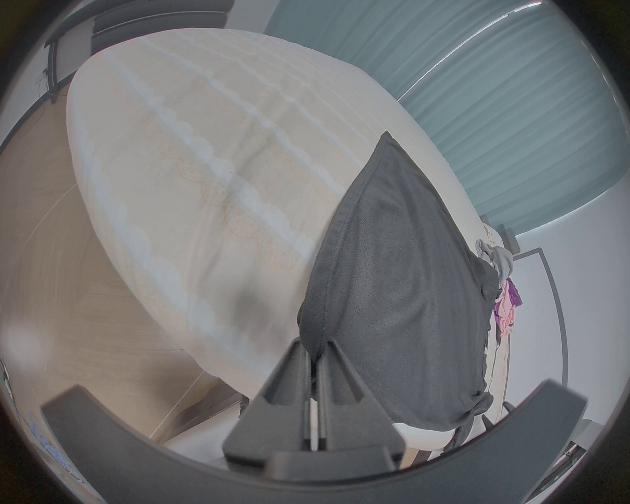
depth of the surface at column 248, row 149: 13 cm
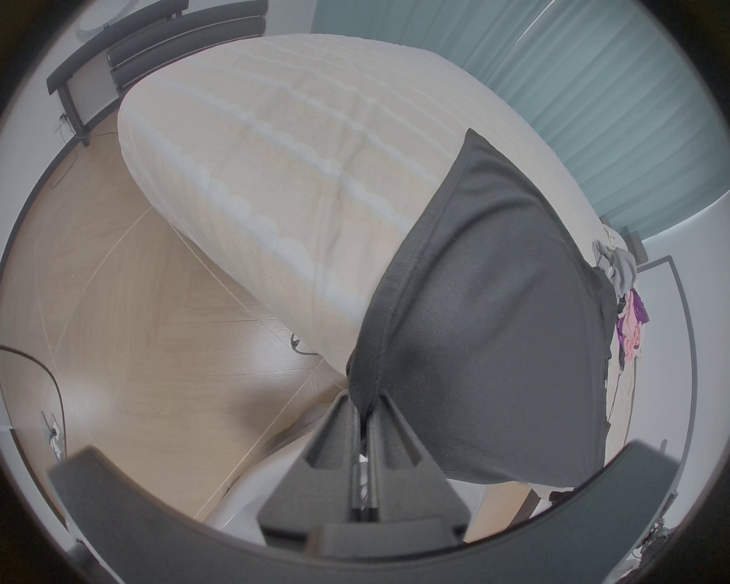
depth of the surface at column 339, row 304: 13 cm
